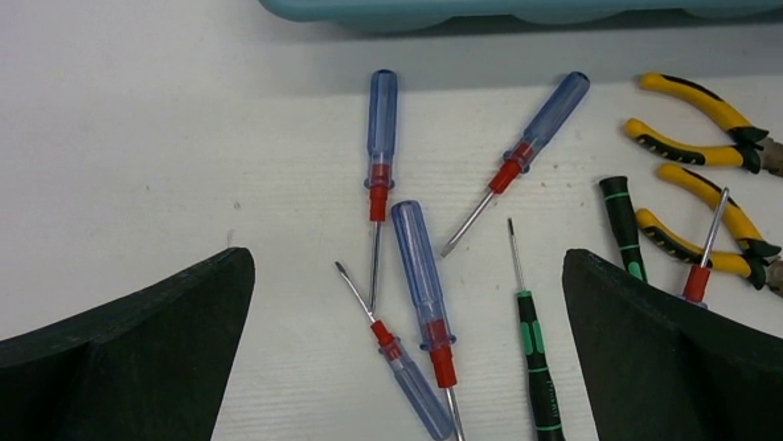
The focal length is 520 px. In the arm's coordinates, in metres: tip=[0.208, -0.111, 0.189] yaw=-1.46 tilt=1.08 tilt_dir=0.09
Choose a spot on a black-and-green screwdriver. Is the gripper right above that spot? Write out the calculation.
Black-and-green screwdriver: pixel (542, 391)
Going straight down, the gripper lands at: (406, 283)
Gap right in the picture ≈ 0.085 m
Gap up in the picture ≈ -0.067 m
Picture right, in the arm's axes = (cos(yaw), sin(yaw)) = (cos(-1.46), sin(-1.46)) = (0.111, -0.994)
Picture up, in the arm's axes = (-sin(yaw), cos(yaw)) = (0.994, 0.111)
Move = gap right × picture right + gap up × picture up = 0.085 × (0.111, -0.994) + (-0.067) × (0.994, 0.111) = (-0.057, -0.092) m
Goal = tip + move = (0.208, -0.111) + (-0.057, -0.092) = (0.151, -0.203) m
Distance to move = √((-0.057)² + (-0.092)²) = 0.108 m
Lined up (within 0.02 m)? 0.108 ≥ 0.02, so no
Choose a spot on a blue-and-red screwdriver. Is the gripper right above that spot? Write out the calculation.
Blue-and-red screwdriver: pixel (562, 102)
Going straight down, the gripper lands at: (406, 283)
Gap right in the picture ≈ 0.105 m
Gap up in the picture ≈ 0.121 m
Picture right, in the arm's axes = (cos(yaw), sin(yaw)) = (cos(-1.46), sin(-1.46)) = (0.111, -0.994)
Picture up, in the arm's axes = (-sin(yaw), cos(yaw)) = (0.994, 0.111)
Move = gap right × picture right + gap up × picture up = 0.105 × (0.111, -0.994) + 0.121 × (0.994, 0.111) = (0.132, -0.091) m
Goal = tip + move = (0.208, -0.111) + (0.132, -0.091) = (0.340, -0.202) m
Distance to move = √(0.132² + (-0.091)²) = 0.160 m
Lined up (within 0.02 m)? 0.160 ≥ 0.02, so no
